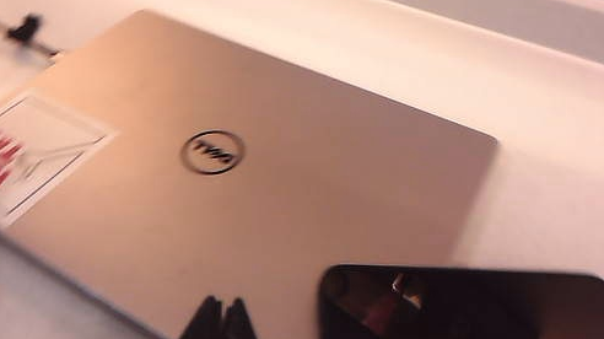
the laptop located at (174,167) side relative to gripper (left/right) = Left
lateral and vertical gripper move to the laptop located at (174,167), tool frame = Left by 0.062 metres, down by 0.138 metres
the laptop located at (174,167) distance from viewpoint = 0.356 metres
